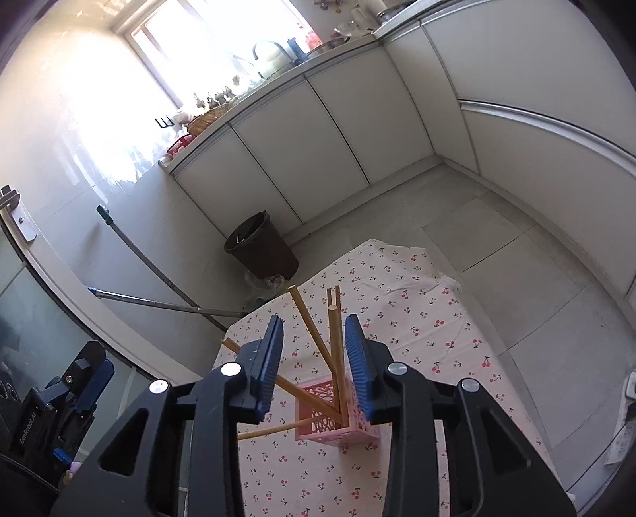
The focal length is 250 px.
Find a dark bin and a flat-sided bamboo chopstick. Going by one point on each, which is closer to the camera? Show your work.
Dark bin: pixel (254, 243), depth ≈ 100.1 cm
Flat-sided bamboo chopstick: pixel (292, 289), depth ≈ 24.1 cm
Depths: 24.1 < 100.1
Closer to the camera: flat-sided bamboo chopstick
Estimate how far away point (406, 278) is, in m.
0.436
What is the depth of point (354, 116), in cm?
96.7
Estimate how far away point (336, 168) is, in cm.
112.0
